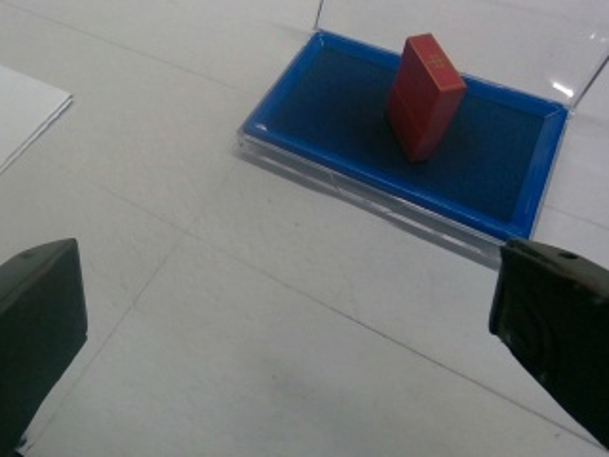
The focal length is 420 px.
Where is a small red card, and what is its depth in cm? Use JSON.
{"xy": [427, 94], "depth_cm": 16.0}
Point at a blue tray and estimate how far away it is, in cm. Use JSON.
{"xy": [318, 119], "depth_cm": 20.4}
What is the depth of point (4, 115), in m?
0.242
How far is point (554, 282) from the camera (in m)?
0.073
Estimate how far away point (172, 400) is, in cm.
16.0
